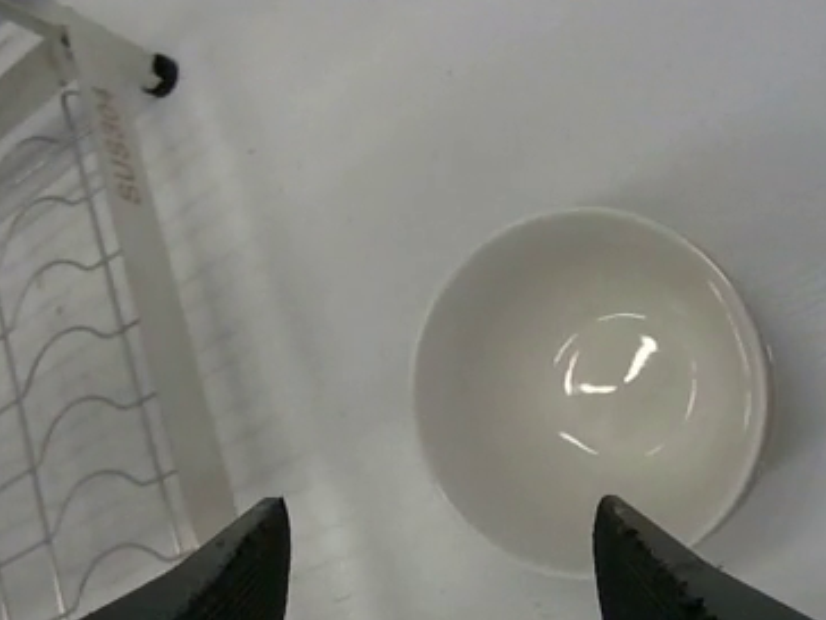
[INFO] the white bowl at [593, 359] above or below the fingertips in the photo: above
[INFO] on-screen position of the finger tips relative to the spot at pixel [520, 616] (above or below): above
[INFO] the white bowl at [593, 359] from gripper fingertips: 19.0 centimeters
